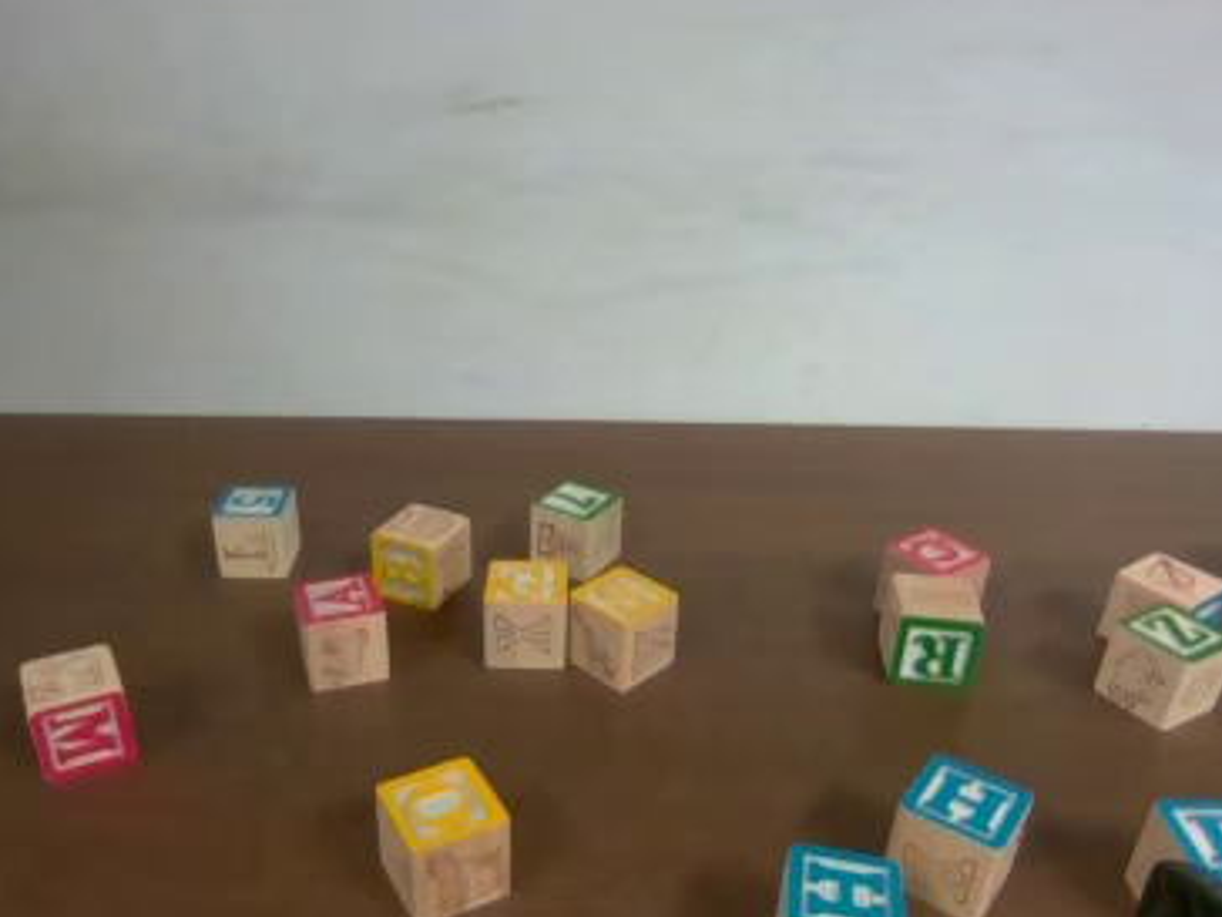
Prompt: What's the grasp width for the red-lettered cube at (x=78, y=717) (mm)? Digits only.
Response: 29

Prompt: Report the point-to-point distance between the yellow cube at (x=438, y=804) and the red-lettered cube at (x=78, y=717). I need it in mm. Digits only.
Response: 130

